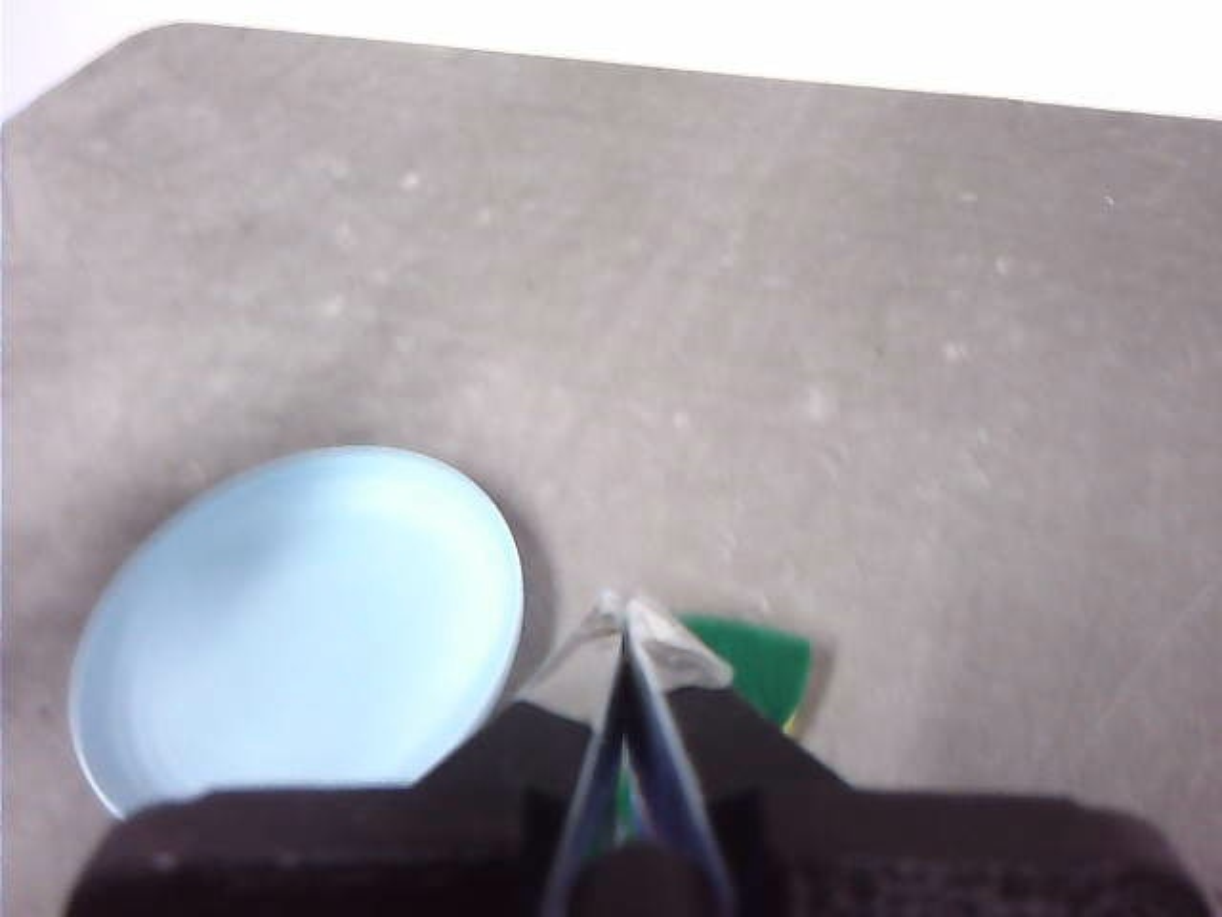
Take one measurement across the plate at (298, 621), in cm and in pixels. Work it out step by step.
Real size ≈ 19.7 cm
Edges: (77, 649), (523, 598)
Size in the image = √((523 − 77)² + (649 − 598)²) = 449 px
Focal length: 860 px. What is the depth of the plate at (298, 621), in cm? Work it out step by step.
Depth = focal length × real size ÷ size in the image = 860 × 19.7 ÷ 449 = 37.7 cm
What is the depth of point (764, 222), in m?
0.571
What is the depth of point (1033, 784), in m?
0.333
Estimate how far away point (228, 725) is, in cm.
37.3
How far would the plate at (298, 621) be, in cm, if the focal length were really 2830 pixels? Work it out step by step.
Depth = focal length × real size ÷ size in the image = 2830 × 19.7 ÷ 449 = 124.2 cm
